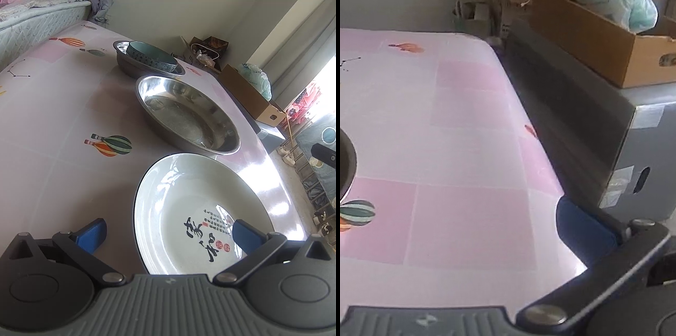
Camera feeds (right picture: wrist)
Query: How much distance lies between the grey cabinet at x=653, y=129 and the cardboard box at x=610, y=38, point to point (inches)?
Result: 8.6 in.
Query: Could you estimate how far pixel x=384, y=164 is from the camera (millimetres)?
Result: 387 mm.
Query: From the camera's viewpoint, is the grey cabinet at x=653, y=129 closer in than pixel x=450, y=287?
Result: Nope.
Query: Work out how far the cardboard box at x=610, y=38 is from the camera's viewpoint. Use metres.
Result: 0.827 m.
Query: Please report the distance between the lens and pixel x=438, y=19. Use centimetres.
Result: 195.0 cm.
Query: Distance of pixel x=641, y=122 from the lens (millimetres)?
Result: 813 mm.
